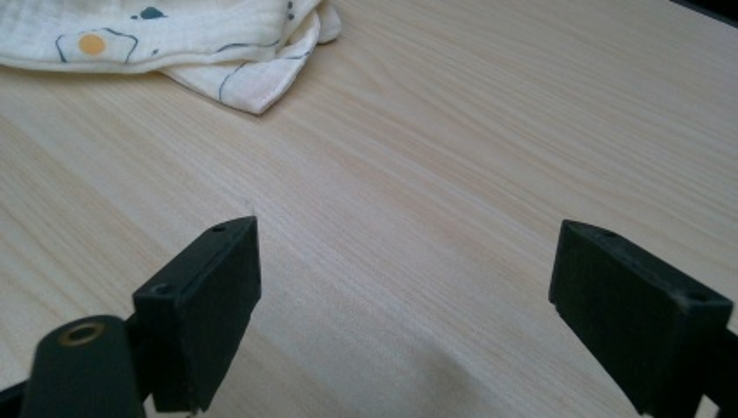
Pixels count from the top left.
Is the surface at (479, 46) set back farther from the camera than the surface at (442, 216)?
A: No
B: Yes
B
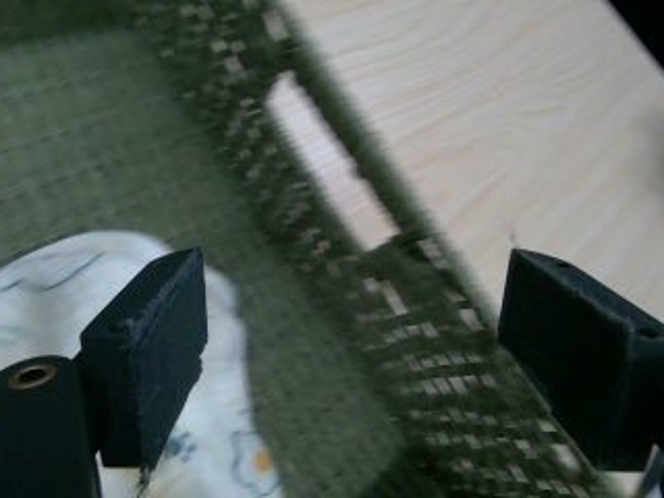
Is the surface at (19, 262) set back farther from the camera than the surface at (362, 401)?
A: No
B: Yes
A
